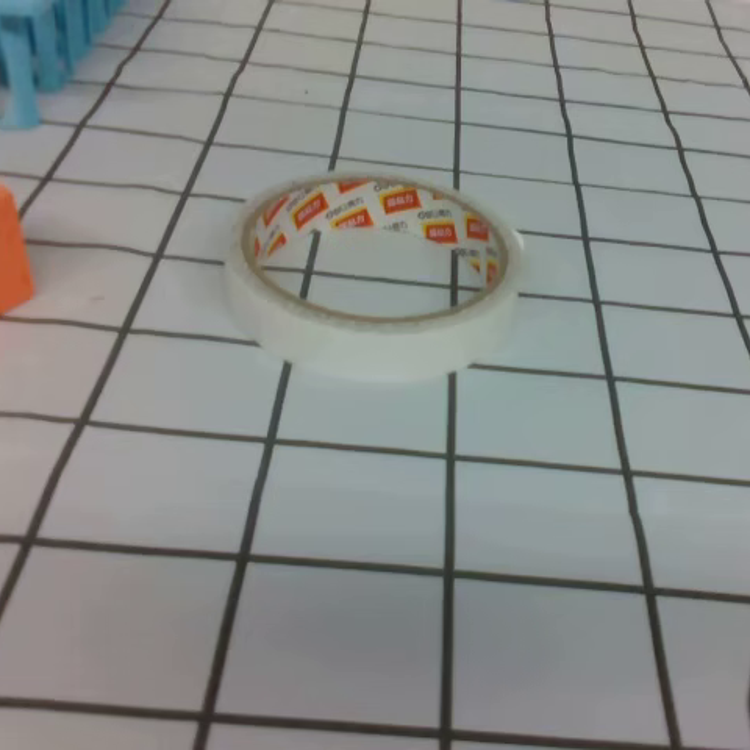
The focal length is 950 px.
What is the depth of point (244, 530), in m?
0.22
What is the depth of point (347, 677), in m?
0.20
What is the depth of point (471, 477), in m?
0.24
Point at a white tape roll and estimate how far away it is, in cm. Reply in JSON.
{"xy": [341, 344], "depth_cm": 25.8}
